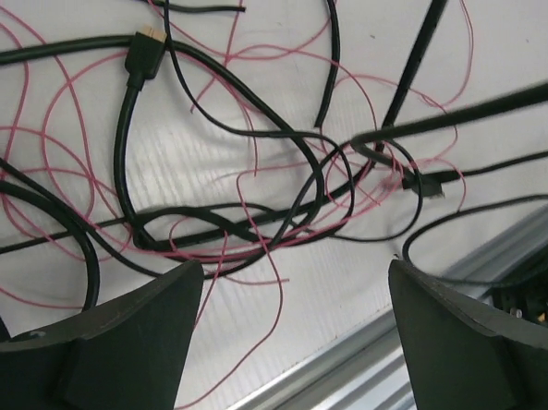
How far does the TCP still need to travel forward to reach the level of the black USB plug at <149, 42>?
0.104 m along the approach axis.

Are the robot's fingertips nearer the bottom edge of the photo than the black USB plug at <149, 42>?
Yes.

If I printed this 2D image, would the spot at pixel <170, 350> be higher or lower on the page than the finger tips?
In the 2D image, the spot at pixel <170, 350> appears lower than the finger tips.

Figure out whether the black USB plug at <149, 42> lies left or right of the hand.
Going by the photo, left.

